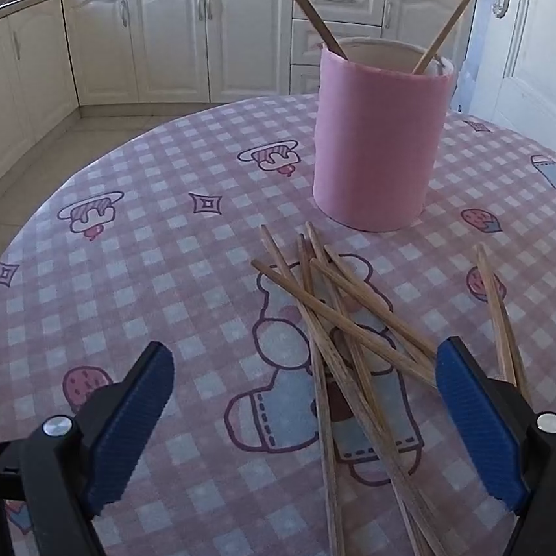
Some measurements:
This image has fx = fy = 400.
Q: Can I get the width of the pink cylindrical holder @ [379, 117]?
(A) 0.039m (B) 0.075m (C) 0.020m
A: (B) 0.075m
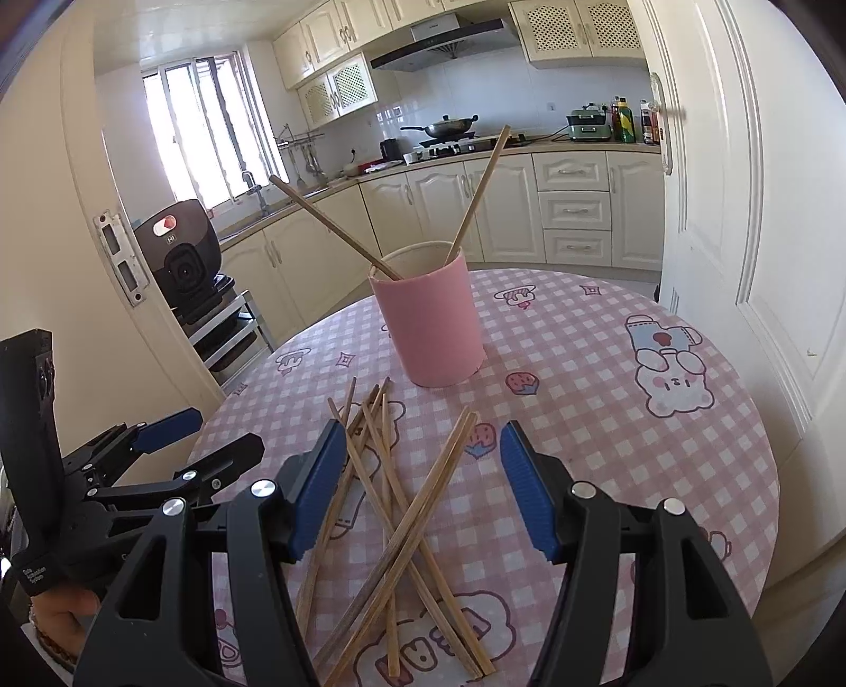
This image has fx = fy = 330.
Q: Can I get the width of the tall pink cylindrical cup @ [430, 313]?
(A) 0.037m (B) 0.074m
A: (B) 0.074m
